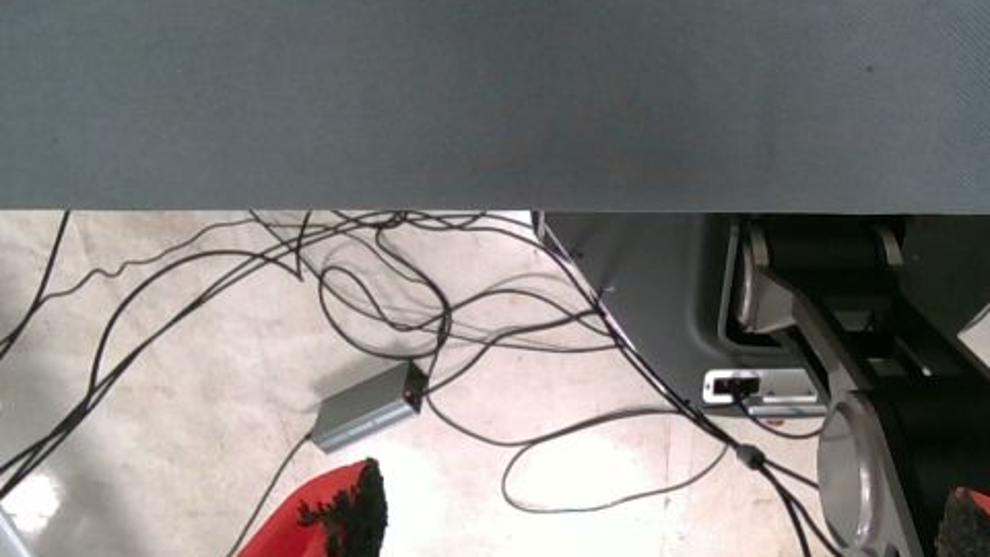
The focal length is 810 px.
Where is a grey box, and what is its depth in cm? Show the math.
Pixel: (368, 411)
Edge pixels: (309, 433), (427, 379)
Size in the image = √((427 − 309)² + (433 − 379)²) = 130 px
True size ≈ 23.1 cm
Depth = focal length × true size ÷ size in the image = 810 × 23.1 ÷ 130 = 143.9 cm
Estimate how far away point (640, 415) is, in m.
1.52
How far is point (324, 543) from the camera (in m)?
0.08
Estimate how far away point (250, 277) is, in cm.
131.8
